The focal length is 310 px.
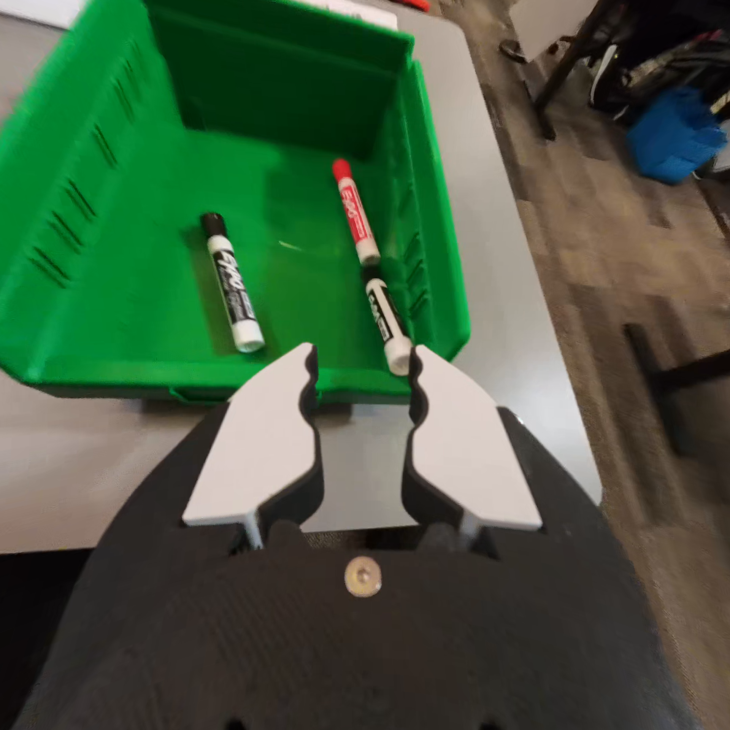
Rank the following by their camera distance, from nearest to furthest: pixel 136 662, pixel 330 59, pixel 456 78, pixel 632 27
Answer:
1. pixel 136 662
2. pixel 330 59
3. pixel 456 78
4. pixel 632 27

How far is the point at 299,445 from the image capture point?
0.079m

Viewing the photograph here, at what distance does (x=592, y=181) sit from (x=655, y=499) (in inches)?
67.67

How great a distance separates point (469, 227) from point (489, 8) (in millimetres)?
3528

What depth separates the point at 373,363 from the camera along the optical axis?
24.4 centimetres

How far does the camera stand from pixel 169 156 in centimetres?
26.5

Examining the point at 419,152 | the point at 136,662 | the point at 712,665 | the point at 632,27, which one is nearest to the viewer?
the point at 136,662

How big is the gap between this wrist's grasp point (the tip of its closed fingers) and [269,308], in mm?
127

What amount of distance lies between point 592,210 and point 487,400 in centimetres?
213.9

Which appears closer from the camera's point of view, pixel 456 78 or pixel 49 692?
pixel 49 692

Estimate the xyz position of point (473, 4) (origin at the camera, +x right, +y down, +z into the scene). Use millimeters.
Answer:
(846, -2822, 2397)

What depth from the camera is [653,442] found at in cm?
115.6

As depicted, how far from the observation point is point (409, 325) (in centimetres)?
20.5

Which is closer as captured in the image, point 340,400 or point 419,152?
point 340,400

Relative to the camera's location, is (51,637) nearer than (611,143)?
Yes

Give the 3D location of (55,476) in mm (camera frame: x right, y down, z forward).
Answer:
(-175, 63, 173)

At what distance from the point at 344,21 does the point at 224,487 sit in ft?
1.126

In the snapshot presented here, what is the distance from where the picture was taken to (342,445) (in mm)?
215

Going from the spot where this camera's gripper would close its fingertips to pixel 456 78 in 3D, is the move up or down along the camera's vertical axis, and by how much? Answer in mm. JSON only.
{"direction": "up", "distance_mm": 414}

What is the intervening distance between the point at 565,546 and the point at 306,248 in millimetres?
269

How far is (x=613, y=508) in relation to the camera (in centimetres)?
101.8

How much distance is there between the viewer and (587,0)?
161.1cm

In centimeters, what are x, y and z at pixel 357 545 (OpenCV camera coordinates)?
(-0.5, 12.3, 20.9)

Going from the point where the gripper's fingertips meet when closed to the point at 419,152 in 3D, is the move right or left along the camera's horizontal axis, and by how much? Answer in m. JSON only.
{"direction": "right", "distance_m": 0.039}

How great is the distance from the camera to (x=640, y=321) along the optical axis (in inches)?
55.10

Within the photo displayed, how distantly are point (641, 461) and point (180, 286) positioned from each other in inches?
58.96

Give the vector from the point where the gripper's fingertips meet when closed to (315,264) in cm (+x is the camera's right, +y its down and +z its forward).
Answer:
(-4.3, -8.1, 12.1)
